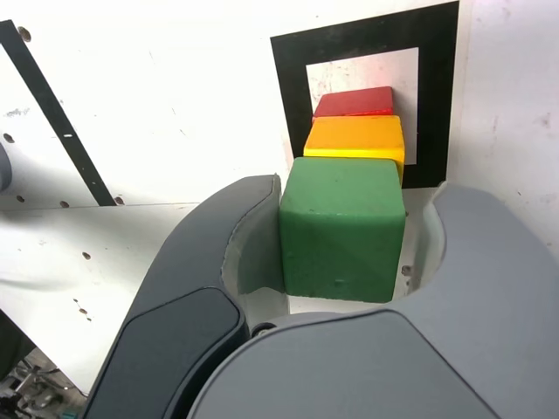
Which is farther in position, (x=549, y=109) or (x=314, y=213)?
(x=549, y=109)

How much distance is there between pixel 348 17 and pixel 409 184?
0.110m

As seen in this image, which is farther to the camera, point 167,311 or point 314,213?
point 314,213

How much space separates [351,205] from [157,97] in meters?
0.178

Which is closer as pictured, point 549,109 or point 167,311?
point 167,311

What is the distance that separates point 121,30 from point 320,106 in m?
0.135

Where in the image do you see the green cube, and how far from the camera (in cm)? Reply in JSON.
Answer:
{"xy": [342, 225], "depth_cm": 10.9}

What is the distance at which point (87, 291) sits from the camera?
15.83 inches

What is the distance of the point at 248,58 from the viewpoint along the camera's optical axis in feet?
0.668

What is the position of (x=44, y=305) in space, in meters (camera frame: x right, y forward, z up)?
(-0.309, 0.449, -0.128)

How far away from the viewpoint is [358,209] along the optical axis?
10.9 cm

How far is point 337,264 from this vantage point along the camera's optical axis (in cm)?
11.6

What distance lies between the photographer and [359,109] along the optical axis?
174 millimetres

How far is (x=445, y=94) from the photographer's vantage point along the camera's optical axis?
0.191 metres

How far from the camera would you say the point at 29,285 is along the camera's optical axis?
0.427 m

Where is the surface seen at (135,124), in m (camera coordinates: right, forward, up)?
(-0.104, 0.249, 0.063)

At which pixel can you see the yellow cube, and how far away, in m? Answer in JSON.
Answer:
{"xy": [355, 140], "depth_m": 0.145}

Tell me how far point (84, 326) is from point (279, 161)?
39.2 cm

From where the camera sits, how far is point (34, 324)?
1.606 ft
